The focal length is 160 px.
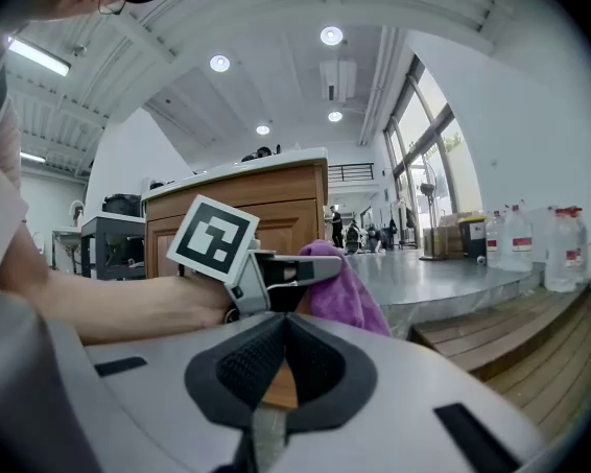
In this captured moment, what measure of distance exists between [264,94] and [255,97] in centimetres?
37.2

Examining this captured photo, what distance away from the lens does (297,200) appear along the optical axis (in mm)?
315

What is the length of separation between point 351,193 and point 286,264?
6.531 meters

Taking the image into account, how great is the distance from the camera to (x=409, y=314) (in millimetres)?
584

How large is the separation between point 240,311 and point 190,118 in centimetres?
788.5

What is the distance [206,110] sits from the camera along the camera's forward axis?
455.1 centimetres

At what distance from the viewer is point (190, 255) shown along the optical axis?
0.116m

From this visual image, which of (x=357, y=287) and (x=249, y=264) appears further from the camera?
(x=357, y=287)

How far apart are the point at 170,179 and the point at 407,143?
6.681 meters

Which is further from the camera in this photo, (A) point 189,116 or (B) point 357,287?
(A) point 189,116

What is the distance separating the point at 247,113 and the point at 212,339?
23.918ft

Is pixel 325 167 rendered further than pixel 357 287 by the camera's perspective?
Yes

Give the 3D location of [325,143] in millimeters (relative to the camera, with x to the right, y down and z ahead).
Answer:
(1314, -3989, 6173)

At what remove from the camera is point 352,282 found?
207mm

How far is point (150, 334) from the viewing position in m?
0.102

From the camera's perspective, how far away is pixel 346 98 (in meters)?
4.189

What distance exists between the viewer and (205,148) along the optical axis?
6370 millimetres

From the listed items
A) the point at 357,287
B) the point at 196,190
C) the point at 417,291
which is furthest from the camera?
the point at 417,291

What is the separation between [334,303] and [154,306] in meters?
0.205

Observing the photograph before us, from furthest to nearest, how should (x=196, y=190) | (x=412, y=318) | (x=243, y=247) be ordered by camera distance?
1. (x=412, y=318)
2. (x=196, y=190)
3. (x=243, y=247)

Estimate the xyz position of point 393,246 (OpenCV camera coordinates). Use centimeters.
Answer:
(307.1, 32.4, 455.2)

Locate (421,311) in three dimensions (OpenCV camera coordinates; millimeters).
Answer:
(572, 336, 570)

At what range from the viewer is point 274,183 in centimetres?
32.4
